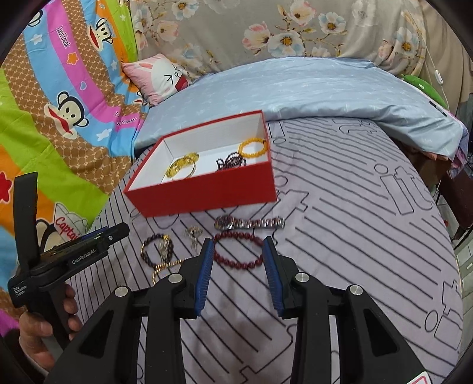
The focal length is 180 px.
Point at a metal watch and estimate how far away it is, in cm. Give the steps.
Location: (224, 223)
Endpoints: (214, 223), (284, 220)
Span in pixels = sqrt((284 - 214)^2 + (223 - 220)^2) = 70 px
Actual span: about 9.2 cm
Distance from the camera = focal length * actual span / span in pixels = 180 * 9.2 / 70 = 23.7 cm
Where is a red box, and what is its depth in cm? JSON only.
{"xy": [156, 195], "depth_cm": 24.7}
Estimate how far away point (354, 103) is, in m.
0.345
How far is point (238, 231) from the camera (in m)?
0.231
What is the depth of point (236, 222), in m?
0.234
